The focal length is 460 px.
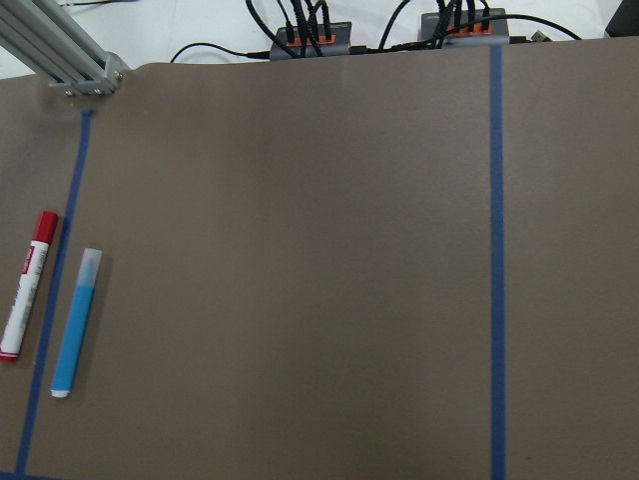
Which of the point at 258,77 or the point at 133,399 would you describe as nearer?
the point at 133,399

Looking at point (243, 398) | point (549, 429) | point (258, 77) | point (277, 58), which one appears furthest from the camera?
point (277, 58)

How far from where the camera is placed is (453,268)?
1.232ft

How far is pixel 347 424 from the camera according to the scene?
361 millimetres

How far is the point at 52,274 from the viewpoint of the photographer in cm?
44.2

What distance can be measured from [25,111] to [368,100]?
370 millimetres

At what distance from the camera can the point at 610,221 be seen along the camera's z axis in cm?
36.3

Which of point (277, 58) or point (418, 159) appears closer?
point (418, 159)

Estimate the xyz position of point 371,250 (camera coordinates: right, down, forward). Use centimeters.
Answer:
(4.4, 1.0, 39.1)

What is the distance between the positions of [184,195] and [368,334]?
0.705 ft

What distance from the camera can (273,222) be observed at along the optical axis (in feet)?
1.357

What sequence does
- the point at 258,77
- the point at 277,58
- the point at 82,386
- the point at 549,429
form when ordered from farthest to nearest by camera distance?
the point at 277,58 > the point at 258,77 > the point at 82,386 > the point at 549,429

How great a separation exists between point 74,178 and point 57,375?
0.191 meters

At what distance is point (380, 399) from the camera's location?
36.1 centimetres

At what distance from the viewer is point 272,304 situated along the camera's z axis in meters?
0.396

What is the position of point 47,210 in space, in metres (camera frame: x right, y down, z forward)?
(-0.273, -0.028, 0.460)

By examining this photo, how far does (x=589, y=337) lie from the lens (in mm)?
346

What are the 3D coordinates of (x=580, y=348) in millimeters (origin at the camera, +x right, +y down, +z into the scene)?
(196, 83, 345)

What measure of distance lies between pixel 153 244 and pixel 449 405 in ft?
0.961

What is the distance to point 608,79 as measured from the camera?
39.1 centimetres

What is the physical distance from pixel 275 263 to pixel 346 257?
2.50 inches

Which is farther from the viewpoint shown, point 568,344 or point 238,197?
point 238,197

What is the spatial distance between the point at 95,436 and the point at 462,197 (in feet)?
1.228
